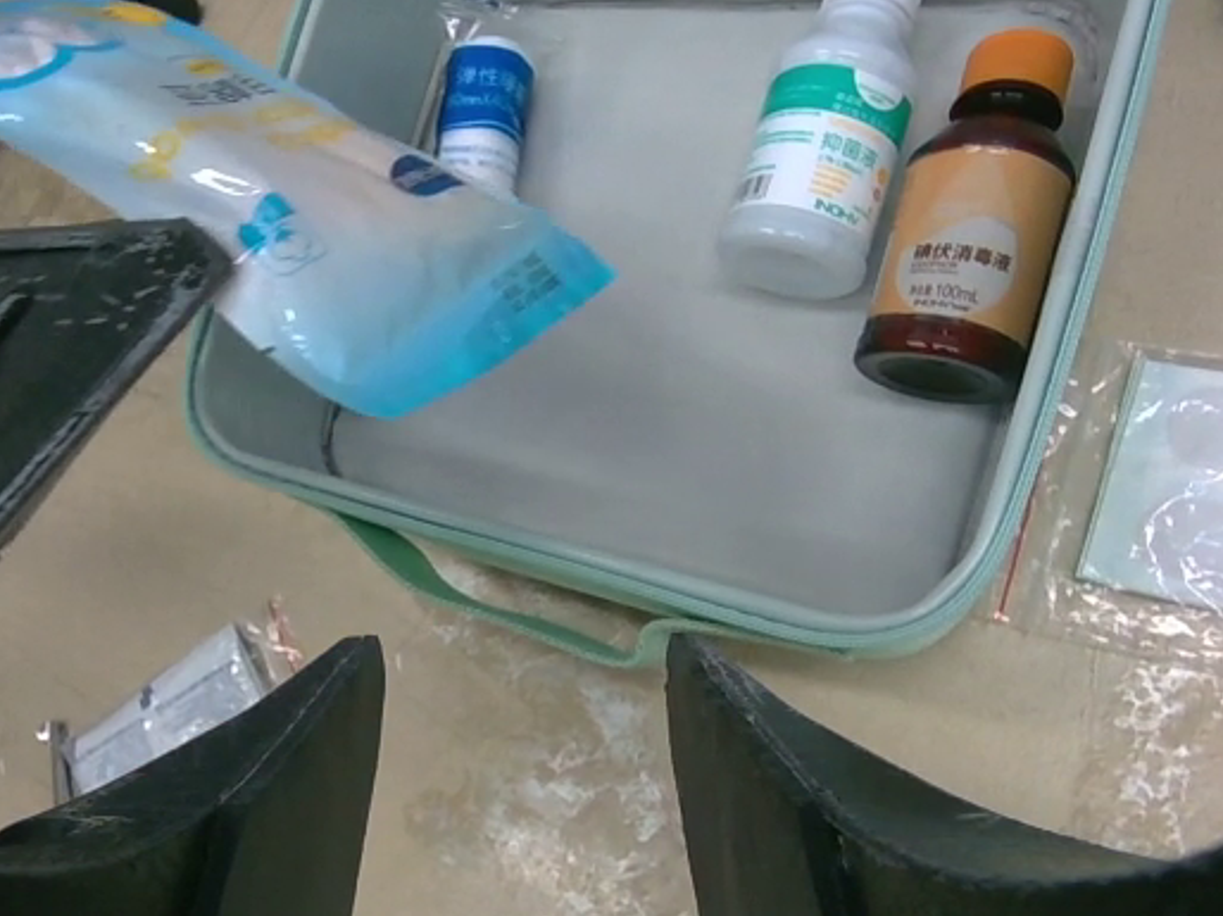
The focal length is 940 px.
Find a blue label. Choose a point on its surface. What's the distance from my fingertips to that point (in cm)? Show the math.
Where the fingertips would meet: pixel (519, 658), depth ~ 14.9 cm
Blue label: pixel (486, 103), depth ~ 33.3 cm
Forward = object depth - fingertip depth = 33.3 - 14.9 = 18.4 cm
Right of the fingertips ~ -1.3 cm
Down from the fingertips ~ -17.6 cm
Distance = sqrt(forward**2 + right**2 + down**2) = sqrt(18.4**2 + (-1.3)**2 + (-17.6)**2) = 25.5 cm
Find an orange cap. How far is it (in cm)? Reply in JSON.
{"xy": [1021, 60], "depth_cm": 25.6}
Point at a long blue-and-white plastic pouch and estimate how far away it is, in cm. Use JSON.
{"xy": [296, 222], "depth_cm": 18.3}
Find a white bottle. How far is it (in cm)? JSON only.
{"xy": [831, 127], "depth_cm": 26.6}
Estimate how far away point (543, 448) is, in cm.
33.3
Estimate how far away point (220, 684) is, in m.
0.378
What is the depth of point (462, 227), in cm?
20.0
